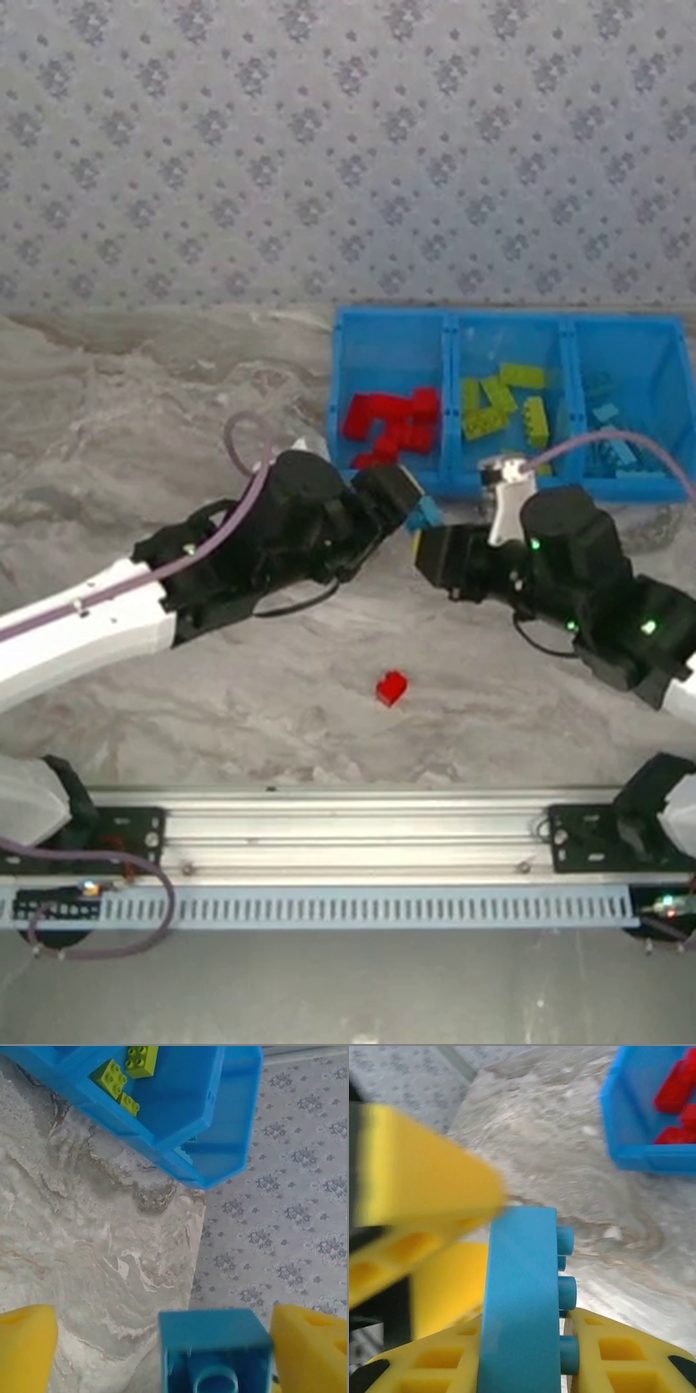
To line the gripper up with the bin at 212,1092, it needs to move 5.8 centimeters right.
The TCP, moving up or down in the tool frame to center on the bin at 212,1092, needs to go 2.1 centimeters up.
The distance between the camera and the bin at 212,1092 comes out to 37.6 centimeters.
